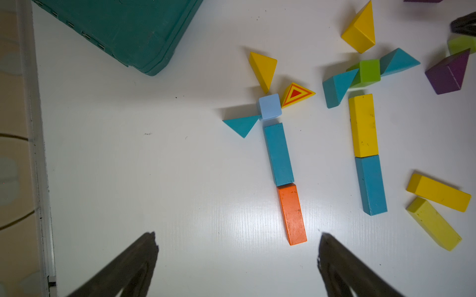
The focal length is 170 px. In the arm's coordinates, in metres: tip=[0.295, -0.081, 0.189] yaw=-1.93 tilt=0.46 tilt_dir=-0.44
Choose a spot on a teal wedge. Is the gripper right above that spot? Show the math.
Teal wedge: pixel (242, 125)
Where the gripper would land: (233, 179)
Error right in the image ≈ 0.013 m
Error up in the image ≈ 0.080 m
Image right, in the arm's axes = (cos(yaw), sin(yaw)) = (cos(-1.93), sin(-1.93)) = (-0.352, -0.936)
Image up, in the arm's axes = (-sin(yaw), cos(yaw)) = (0.936, -0.352)
Move = error right × image right + error up × image up = 0.013 × (-0.352, -0.936) + 0.080 × (0.936, -0.352) = (0.070, -0.040) m
Target = tip + move = (0.295, -0.081) + (0.070, -0.040) = (0.365, -0.121) m
Length of the move = √(0.070² + (-0.040)²) = 0.081 m
Lined up (within 0.02 m)? 0.081 ≥ 0.02, so no
